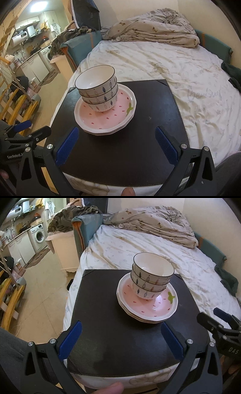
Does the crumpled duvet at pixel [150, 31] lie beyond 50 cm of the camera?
Yep.
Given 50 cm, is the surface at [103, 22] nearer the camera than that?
Nope.
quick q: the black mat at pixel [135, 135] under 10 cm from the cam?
Nope.
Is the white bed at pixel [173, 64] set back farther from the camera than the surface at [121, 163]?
Yep.
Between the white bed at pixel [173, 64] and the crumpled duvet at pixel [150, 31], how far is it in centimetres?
Going straight from the crumpled duvet at pixel [150, 31] to the white bed at pixel [173, 64] covers 66.8 cm.
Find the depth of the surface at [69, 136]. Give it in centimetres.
The surface at [69, 136] lies at roughly 8.5 cm from the camera.
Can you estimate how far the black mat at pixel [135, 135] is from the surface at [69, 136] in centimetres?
The segment joining the surface at [69, 136] and the black mat at pixel [135, 135] has a length of 19.6 cm.
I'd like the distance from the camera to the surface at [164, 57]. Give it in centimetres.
The surface at [164, 57] appears at a camera distance of 47.6 cm.
